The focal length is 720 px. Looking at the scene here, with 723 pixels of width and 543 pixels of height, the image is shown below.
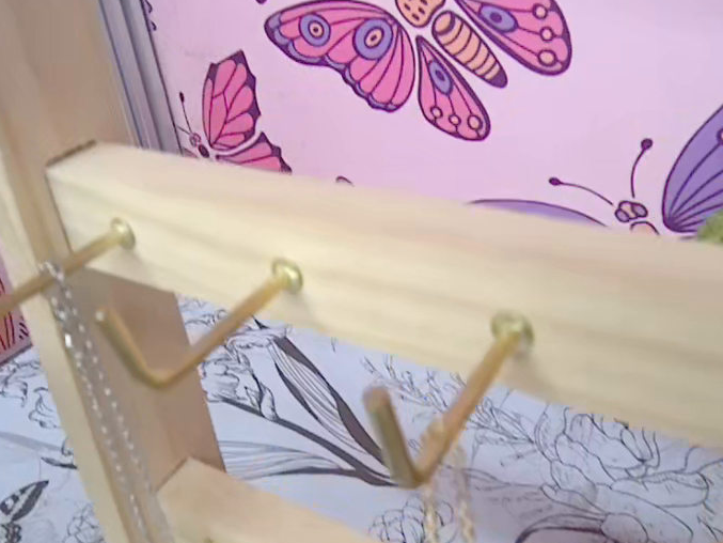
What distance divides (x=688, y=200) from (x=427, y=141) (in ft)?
0.59

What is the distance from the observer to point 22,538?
0.41 meters

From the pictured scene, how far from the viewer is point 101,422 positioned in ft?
0.56

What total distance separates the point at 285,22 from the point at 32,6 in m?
0.44

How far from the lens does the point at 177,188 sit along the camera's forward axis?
131 mm

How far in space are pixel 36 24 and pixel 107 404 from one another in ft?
0.26

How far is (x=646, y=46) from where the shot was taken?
39.8 cm

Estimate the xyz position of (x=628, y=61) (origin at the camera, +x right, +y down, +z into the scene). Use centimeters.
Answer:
(14.8, -10.7, 40.7)

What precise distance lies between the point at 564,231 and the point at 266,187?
0.05 m

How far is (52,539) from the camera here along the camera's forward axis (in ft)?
1.35

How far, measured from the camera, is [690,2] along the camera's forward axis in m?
0.38

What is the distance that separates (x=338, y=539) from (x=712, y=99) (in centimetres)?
32.4

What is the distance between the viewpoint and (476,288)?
10.2cm

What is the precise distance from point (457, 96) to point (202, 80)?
10.36 inches

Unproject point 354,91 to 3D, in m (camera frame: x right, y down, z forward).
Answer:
(-0.006, -0.122, 0.540)

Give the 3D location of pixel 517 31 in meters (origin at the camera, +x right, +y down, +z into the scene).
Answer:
(0.093, -0.133, 0.440)

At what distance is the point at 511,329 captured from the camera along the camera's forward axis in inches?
3.92

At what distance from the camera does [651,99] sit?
407mm
